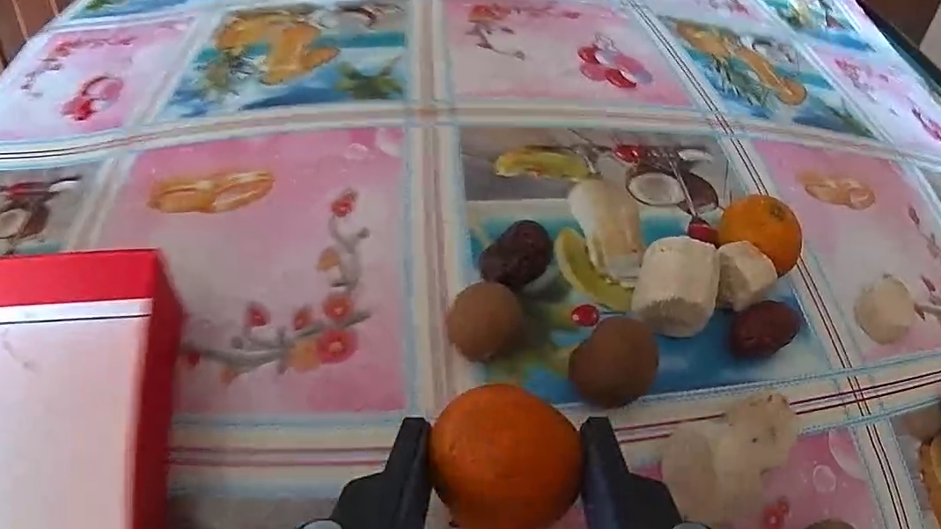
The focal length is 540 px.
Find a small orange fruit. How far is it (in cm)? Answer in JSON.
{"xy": [505, 456], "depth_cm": 9.9}
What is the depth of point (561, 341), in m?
0.16
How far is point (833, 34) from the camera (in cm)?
38.1
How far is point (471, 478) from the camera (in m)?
0.10
